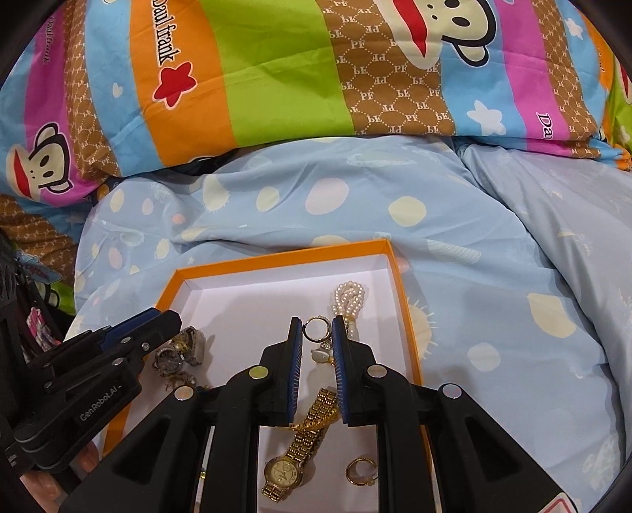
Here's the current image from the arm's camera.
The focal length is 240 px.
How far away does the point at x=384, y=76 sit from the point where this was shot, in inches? 9.3 in
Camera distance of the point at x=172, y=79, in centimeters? 21.9 cm
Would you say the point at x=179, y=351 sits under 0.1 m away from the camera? no
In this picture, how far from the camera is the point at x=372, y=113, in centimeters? 26.1 cm
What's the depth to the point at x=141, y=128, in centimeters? 25.6 cm
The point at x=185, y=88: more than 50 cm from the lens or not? no
